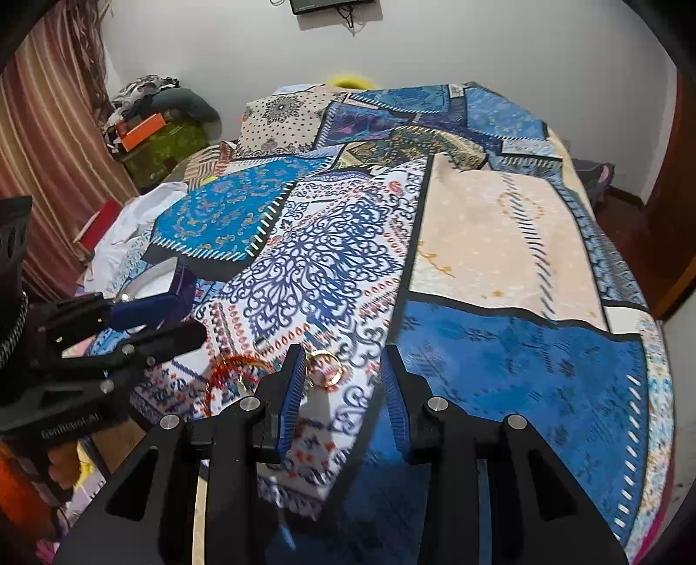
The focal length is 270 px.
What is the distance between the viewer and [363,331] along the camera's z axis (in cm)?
14.7

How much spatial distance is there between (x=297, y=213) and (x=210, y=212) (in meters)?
0.14

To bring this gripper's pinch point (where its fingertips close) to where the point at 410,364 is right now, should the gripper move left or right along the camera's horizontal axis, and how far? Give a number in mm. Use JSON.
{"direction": "right", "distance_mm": 36}

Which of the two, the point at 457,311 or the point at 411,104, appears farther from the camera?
the point at 411,104

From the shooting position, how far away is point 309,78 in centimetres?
112.3

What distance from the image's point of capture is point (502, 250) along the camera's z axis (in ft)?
0.59

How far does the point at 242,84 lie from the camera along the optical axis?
3.855ft

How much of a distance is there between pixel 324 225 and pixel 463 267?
10.6 centimetres

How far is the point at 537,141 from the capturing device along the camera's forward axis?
1.301 ft

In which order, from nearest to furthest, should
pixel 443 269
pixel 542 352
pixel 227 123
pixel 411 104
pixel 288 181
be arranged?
pixel 542 352, pixel 443 269, pixel 288 181, pixel 411 104, pixel 227 123

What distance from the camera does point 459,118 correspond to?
0.48 m

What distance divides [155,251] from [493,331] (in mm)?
381

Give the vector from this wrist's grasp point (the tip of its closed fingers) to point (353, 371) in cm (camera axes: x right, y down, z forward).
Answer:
(0.6, 0.7, 0.6)

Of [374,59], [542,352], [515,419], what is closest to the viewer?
[515,419]

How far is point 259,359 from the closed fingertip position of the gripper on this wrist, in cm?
5.2

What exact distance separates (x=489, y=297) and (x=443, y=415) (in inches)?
4.21

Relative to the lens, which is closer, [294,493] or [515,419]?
[515,419]

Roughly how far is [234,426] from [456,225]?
0.21 m

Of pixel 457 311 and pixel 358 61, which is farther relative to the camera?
pixel 358 61

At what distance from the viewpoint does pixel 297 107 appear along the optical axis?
20.93 inches

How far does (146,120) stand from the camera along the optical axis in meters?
0.99

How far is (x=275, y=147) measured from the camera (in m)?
0.53

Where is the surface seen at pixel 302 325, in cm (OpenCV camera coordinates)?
(-2.1, 2.2, 15.7)

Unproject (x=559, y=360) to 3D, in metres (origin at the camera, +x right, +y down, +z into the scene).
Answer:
(0.126, 0.041, 0.111)

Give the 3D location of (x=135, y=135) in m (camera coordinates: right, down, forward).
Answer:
(-1.145, -0.856, 0.996)

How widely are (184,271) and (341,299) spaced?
179 mm

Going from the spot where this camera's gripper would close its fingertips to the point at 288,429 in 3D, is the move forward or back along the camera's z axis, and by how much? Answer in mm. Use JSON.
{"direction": "back", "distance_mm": 54}
